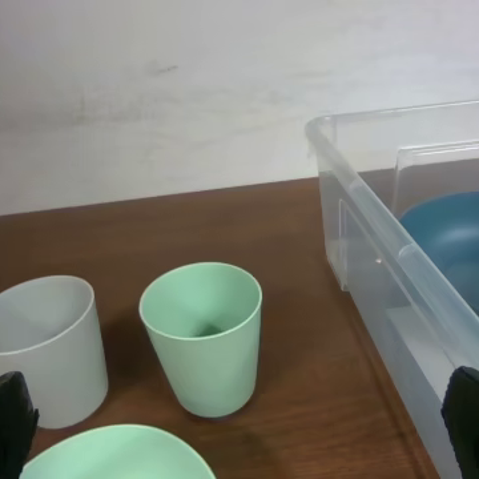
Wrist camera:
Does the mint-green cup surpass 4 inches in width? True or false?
False
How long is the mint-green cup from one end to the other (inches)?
About 4.0 inches
